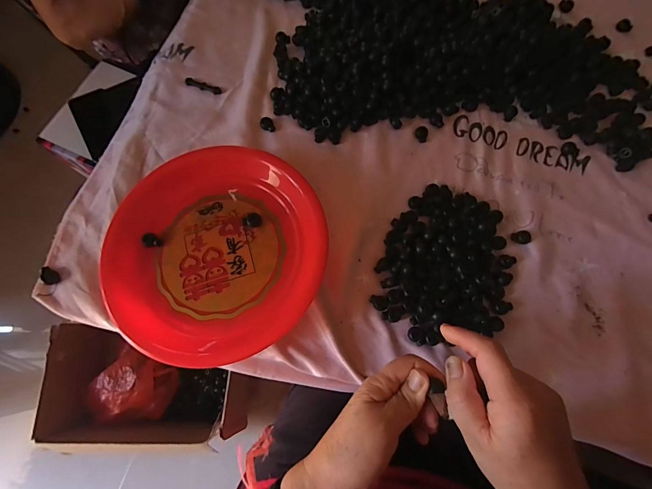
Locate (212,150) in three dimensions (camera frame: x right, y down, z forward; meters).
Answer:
(-0.145, -0.119, 0.409)

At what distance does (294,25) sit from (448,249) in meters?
0.423

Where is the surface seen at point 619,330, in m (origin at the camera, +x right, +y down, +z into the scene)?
(0.358, 0.104, 0.392)

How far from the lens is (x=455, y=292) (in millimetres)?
390

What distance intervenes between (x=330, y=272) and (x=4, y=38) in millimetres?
1478

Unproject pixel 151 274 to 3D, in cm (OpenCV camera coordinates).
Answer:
(-21.0, 3.6, 38.7)

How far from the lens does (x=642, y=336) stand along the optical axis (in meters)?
0.390

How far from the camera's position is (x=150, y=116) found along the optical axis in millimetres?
461

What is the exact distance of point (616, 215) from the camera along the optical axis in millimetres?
434

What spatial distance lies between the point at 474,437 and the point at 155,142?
49.7 centimetres

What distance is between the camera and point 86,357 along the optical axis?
0.717 meters

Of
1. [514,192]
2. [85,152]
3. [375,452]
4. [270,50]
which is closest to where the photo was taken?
[375,452]

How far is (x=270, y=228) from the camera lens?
1.303ft

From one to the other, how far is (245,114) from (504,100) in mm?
380

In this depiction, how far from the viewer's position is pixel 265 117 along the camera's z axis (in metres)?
0.459

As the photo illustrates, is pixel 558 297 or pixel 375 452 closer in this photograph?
pixel 375 452

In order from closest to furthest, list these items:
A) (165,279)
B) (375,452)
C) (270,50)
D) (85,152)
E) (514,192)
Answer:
(375,452), (165,279), (514,192), (270,50), (85,152)

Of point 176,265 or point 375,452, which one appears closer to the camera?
point 375,452

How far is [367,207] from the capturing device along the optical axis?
1.411 ft

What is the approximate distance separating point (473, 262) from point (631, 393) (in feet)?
0.753

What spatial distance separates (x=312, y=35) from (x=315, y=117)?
14.9cm

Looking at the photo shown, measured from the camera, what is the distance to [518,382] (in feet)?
0.761

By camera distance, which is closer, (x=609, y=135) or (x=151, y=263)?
(x=151, y=263)
